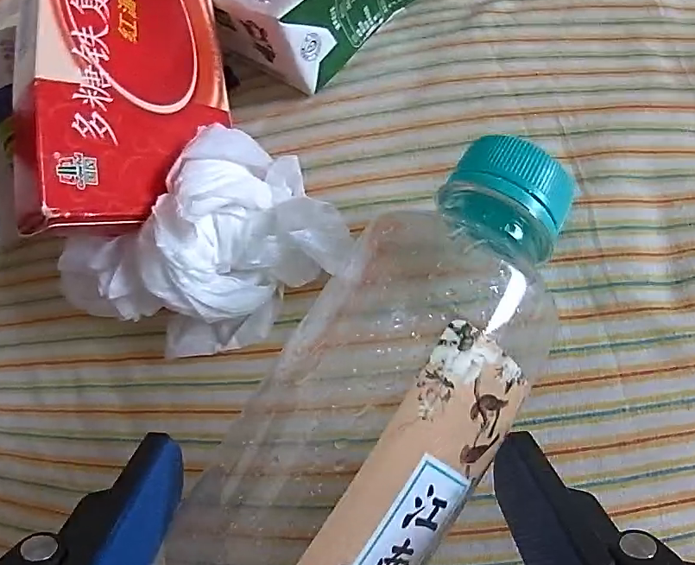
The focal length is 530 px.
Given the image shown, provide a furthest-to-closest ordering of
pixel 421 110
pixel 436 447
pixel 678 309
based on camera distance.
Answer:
pixel 421 110 → pixel 678 309 → pixel 436 447

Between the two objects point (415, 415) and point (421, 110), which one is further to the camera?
point (421, 110)

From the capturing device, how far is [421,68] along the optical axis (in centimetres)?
18.6

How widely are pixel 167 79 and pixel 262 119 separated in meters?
0.052

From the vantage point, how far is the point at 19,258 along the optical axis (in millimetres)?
202

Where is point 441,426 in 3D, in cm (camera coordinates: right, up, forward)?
(1.7, -2.6, 9.3)

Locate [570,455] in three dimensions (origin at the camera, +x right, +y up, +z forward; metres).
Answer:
(0.058, -0.045, 0.125)

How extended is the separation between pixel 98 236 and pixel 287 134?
80 millimetres

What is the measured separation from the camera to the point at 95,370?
0.169 m

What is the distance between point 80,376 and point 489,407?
14.2cm

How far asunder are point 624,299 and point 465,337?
0.071 metres

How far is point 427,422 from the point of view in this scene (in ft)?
0.305

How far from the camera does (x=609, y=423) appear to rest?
0.126m

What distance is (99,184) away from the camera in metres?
0.124

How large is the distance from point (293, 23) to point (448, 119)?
0.062 m

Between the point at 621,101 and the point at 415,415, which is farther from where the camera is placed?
the point at 621,101

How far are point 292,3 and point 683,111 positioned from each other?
0.141m

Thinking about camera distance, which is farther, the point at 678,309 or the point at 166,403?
the point at 166,403

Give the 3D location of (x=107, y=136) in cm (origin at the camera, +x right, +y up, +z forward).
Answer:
(-6.3, 3.9, 12.7)

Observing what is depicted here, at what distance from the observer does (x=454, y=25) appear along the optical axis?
191 mm

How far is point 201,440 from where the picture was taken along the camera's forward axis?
0.493 ft

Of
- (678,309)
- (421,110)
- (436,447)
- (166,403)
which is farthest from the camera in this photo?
(421,110)

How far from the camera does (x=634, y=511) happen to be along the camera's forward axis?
0.115 metres
